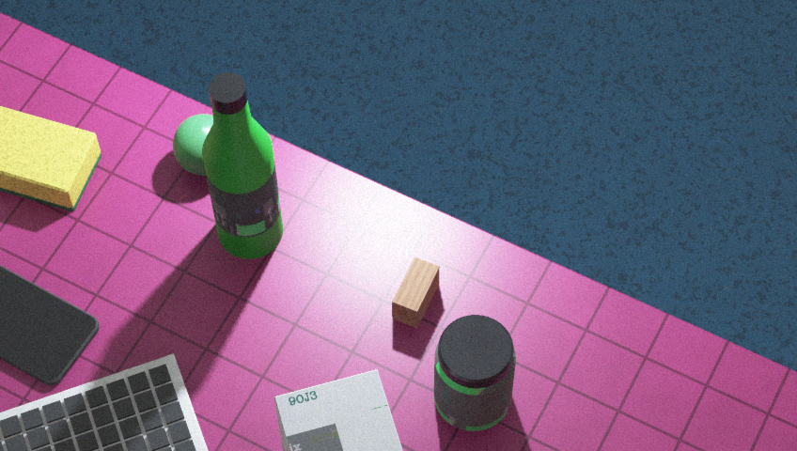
camera to the block @ (415, 292) distance pls
Answer in m. Answer: approx. 1.54 m
Is it the jar @ (474, 372) or point (442, 37) that's closer to the camera? Answer: the jar @ (474, 372)
Depth reading at the bottle @ (241, 173) in m? Answer: approx. 1.47 m
depth check: point (480, 345) vs point (156, 135), which is farther Answer: point (156, 135)
Find the distance between point (773, 175) and the camera. Answer in m. Answer: approx. 2.57 m
depth of point (505, 124)
Answer in m. Answer: approx. 2.61 m
